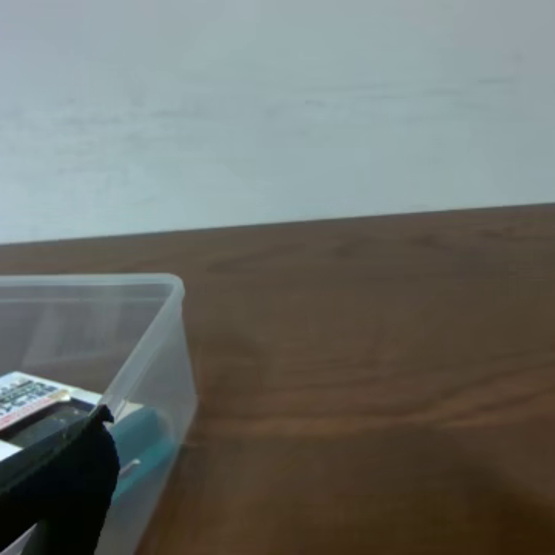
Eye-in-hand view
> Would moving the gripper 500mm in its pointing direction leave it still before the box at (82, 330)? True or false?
False.
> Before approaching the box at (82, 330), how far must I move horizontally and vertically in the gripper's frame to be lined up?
Left by 186mm / down by 105mm.
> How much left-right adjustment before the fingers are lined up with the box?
Left by 186mm.
